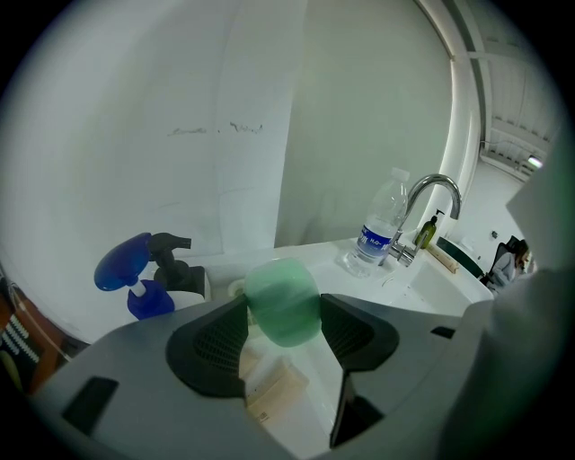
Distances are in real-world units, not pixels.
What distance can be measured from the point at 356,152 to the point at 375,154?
0.117m

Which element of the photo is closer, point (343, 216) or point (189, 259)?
point (189, 259)

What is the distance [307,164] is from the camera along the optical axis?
1.282 ft

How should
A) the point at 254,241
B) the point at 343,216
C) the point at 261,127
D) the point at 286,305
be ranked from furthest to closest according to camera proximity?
the point at 343,216 → the point at 254,241 → the point at 261,127 → the point at 286,305

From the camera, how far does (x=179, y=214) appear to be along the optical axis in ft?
0.536

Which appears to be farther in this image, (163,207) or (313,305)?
(163,207)

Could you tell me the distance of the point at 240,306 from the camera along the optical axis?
0.078m

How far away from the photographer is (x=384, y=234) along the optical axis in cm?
20.8

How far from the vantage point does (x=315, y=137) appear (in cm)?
35.1

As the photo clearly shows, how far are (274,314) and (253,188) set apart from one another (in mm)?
161

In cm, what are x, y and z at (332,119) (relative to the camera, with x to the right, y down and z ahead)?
(14.2, -33.5, 33.4)

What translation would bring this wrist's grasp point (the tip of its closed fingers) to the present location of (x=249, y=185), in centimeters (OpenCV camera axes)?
(-6.0, -11.6, 7.3)

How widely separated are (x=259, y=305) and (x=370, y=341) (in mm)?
71

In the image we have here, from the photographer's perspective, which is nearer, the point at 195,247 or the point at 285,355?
the point at 285,355

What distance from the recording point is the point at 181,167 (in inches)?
5.43

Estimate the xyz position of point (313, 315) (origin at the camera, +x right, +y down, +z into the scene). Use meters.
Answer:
(0.020, 0.064, 0.090)

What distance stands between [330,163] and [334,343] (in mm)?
464

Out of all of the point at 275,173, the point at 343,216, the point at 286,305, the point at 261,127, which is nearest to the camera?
the point at 286,305

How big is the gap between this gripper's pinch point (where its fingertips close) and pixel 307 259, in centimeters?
16.0

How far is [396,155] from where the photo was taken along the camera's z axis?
48.2 centimetres

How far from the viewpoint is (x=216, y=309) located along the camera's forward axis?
63mm

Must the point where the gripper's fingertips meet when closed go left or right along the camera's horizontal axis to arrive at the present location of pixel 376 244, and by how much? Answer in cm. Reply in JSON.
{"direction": "right", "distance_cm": 15.6}

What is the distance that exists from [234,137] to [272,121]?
0.053m

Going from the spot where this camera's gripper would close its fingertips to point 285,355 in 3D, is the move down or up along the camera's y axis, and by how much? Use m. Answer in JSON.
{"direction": "down", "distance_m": 0.124}

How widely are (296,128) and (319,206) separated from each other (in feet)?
0.891

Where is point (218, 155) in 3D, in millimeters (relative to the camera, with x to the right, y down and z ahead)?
(-85, -94, 149)

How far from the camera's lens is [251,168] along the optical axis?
0.172m
